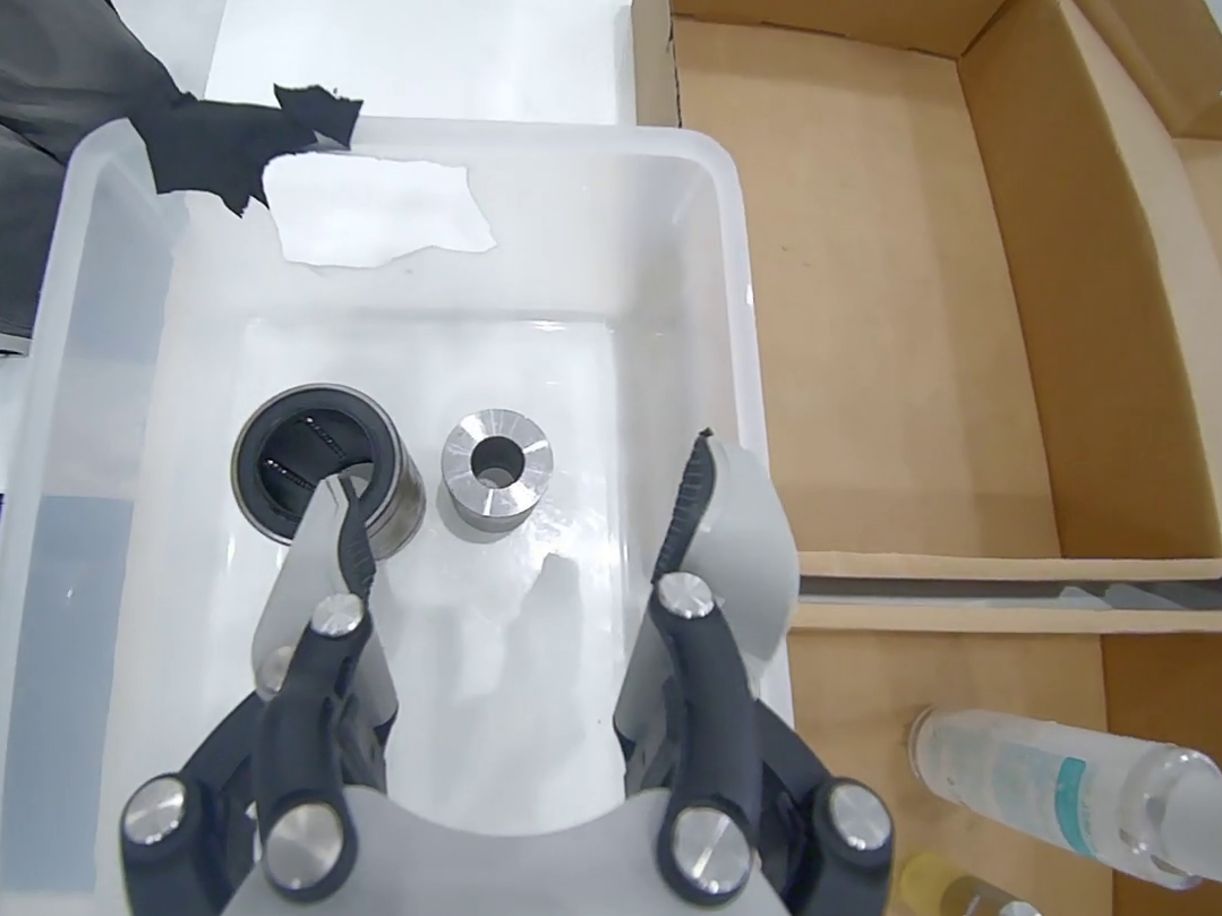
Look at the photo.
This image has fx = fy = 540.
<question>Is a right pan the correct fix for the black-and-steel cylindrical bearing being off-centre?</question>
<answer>No.</answer>
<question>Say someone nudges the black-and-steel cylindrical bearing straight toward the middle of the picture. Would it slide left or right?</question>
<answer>Right.</answer>
